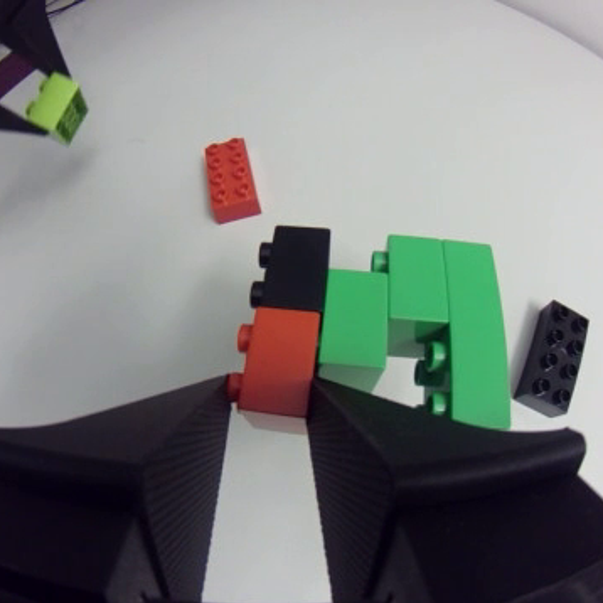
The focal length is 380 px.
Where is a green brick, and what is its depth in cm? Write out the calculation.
Pixel: (352, 339)
Opposite edges: (322, 326), (386, 333)
Span in pixels = √((386 - 322)² + (333 - 326)²) = 64 px
Actual span ≈ 1.8 cm
Distance from the camera = focal length · actual span / span in pixels = 380 · 1.8 / 64 = 10.7 cm
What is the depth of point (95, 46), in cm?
46.5
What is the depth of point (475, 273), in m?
0.108
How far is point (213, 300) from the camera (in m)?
0.241
